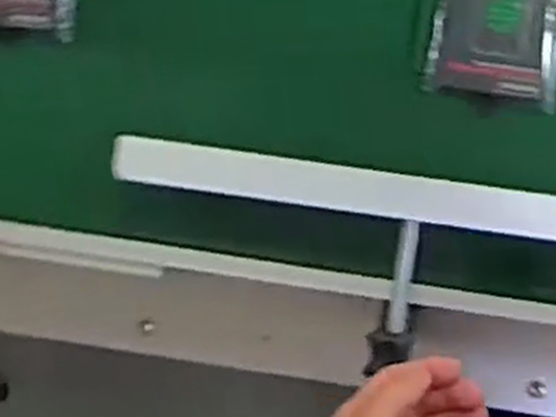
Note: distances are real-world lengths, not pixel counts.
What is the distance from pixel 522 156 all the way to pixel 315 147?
18.0 centimetres

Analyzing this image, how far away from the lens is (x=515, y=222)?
689 millimetres

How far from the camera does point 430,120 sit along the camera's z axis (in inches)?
33.33

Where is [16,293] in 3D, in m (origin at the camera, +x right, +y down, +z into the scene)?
(-0.208, 0.068, 0.858)

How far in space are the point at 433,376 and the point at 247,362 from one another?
0.276 meters

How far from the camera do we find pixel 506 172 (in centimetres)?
83.2

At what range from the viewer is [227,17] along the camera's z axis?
84.1 centimetres

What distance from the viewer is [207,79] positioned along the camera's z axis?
0.846 meters

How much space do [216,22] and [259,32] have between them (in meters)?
0.036

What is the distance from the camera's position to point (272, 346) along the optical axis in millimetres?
819

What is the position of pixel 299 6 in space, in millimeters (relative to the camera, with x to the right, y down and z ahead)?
(19, -173, 842)

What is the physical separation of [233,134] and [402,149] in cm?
14.4

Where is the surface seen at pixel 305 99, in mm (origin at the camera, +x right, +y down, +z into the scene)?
(24, -94, 854)

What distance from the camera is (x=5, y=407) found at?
1574 mm

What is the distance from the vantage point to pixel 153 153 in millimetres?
708

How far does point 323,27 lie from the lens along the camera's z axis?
0.845 meters
